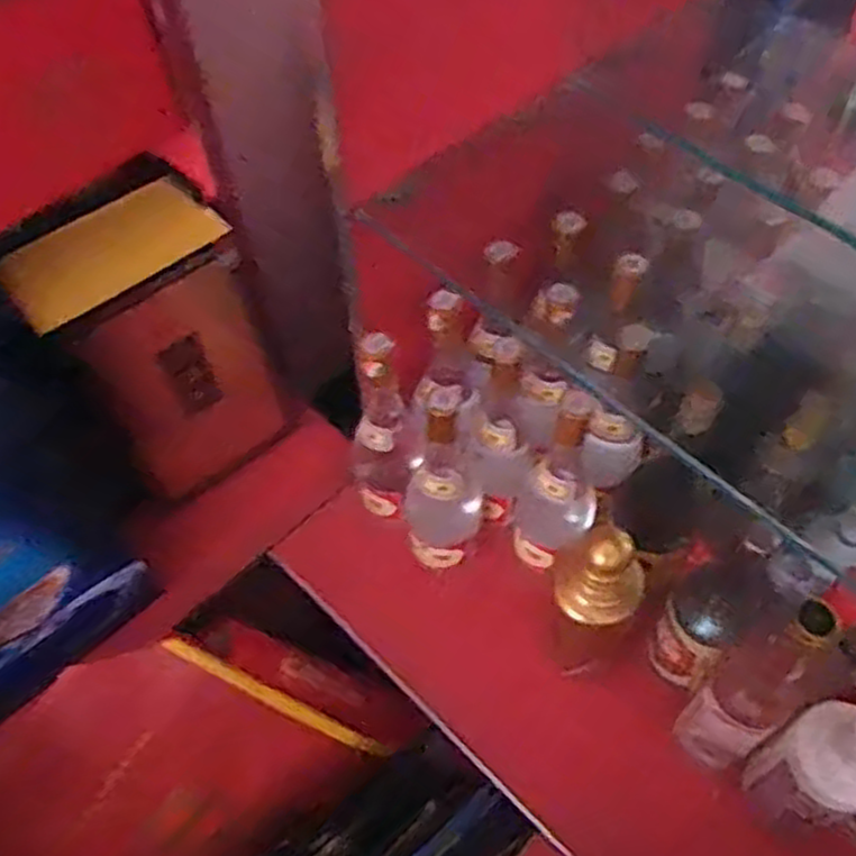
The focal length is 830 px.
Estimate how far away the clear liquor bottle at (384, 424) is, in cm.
77.3
